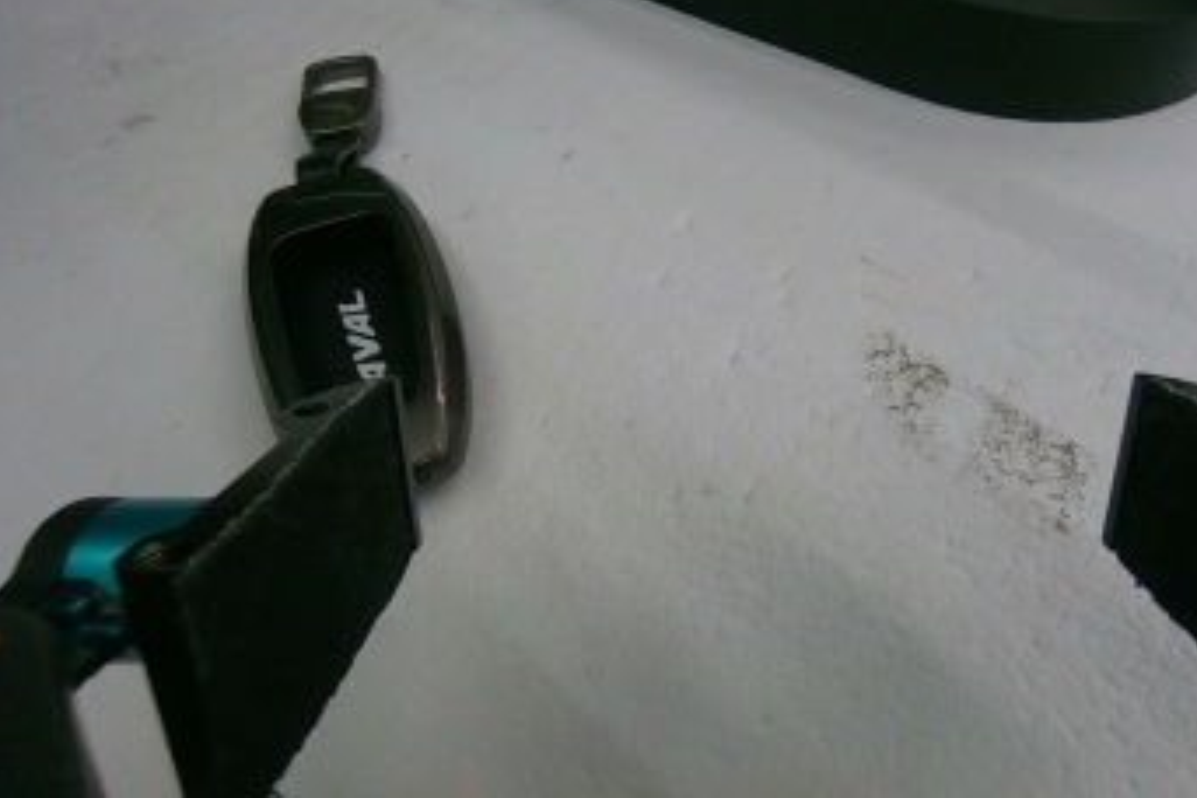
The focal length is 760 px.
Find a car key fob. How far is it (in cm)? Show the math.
Pixel: (351, 306)
Edge pixels: (248, 293), (438, 262)
Size in pixels = sqrt((438 - 248)^2 + (293 - 262)^2) = 193 px
Real size ≈ 3.9 cm
Distance = focal length * real size / size in pixels = 760 * 3.9 / 193 = 15.4 cm
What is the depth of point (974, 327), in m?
0.169
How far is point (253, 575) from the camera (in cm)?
6.4
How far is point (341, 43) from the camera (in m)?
0.240
